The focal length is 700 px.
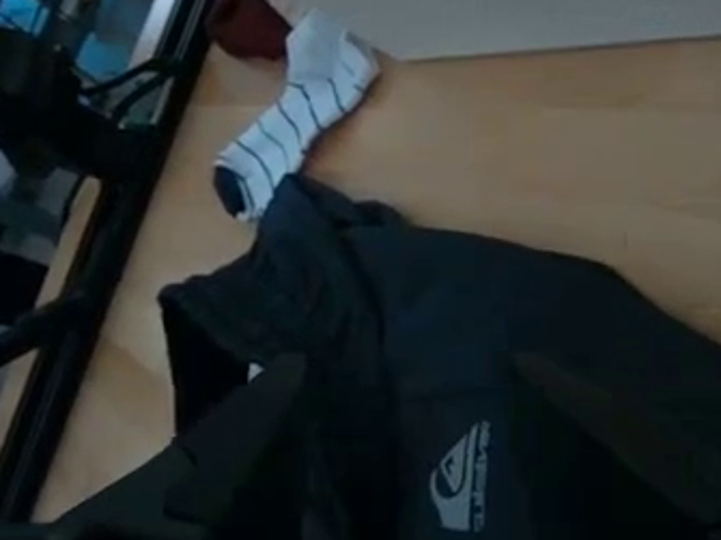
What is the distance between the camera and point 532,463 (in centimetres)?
9.5

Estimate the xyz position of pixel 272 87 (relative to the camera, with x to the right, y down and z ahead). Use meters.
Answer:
(-0.069, -0.142, 0.539)

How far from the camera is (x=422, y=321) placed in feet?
1.018

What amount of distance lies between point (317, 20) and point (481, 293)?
0.241 metres

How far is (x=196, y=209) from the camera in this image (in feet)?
1.852

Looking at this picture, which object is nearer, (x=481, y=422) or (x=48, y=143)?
(x=481, y=422)

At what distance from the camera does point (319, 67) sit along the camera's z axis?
0.457m

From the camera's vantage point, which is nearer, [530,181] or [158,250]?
[530,181]

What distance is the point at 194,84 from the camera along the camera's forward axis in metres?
0.643

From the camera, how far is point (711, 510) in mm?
61

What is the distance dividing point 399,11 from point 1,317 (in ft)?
2.845

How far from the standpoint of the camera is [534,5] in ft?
1.013

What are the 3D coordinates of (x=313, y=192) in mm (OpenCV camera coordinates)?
(-29, -47, 419)

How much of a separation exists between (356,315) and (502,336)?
91mm

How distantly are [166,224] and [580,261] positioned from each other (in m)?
0.402

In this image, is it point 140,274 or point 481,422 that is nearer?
point 481,422

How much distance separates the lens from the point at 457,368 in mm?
280

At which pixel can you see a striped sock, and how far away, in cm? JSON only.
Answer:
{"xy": [283, 140], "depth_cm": 47.6}
